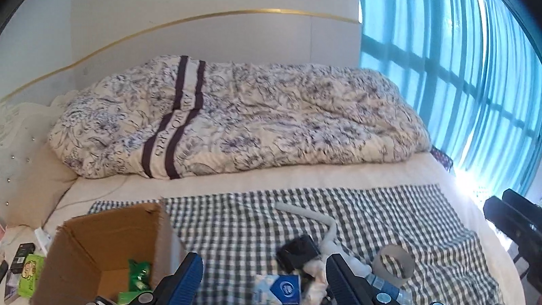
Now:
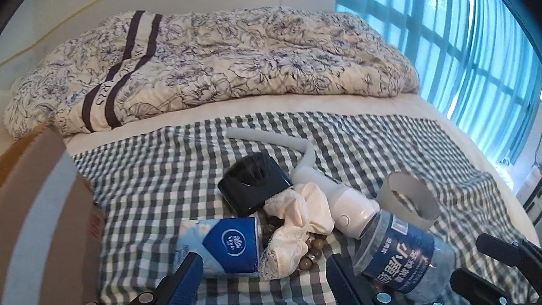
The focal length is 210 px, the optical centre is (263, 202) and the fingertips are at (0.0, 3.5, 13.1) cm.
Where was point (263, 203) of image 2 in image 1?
[302, 265]
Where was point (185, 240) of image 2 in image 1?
[260, 287]
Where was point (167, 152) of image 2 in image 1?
[232, 218]
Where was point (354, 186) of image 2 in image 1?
[360, 252]
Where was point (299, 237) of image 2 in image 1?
[324, 289]
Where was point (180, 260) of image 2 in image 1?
[257, 298]
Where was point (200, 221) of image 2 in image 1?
[266, 275]
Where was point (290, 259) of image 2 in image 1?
[317, 299]
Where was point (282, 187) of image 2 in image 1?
[314, 255]
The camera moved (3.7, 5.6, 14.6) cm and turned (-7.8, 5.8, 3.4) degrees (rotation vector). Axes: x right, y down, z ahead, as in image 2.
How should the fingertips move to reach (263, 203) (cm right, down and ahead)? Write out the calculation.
Match in image 1: (302, 265)
Lens distortion: too large to triangulate
Depth ≈ 21.0 cm
Right of the camera = (x - centre x) · depth / focal length = (263 - 263) · 21.0 / 210 = 0.0 cm
Down from the camera = (y - centre y) · depth / focal length = (203 - 202) · 21.0 / 210 = 0.1 cm
From the fingertips = (right, down, depth) - fingertips = (0.0, 0.1, 21.0) - (0.0, 3.5, 13.1) = (0.0, -3.4, 7.9) cm
Between the fingers? no
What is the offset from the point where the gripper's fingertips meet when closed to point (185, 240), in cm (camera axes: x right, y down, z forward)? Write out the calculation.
Match in image 1: (260, 287)
Lens distortion: too large to triangulate
Depth ≈ 17.3 cm
Right of the camera ≈ -6.8 cm
Down from the camera ≈ 3.4 cm
From the fingertips = (right, down, depth) - fingertips = (-6.8, 3.4, 17.3) - (0.0, 3.5, 13.1) = (-6.8, -0.1, 4.2) cm
Between the fingers? no
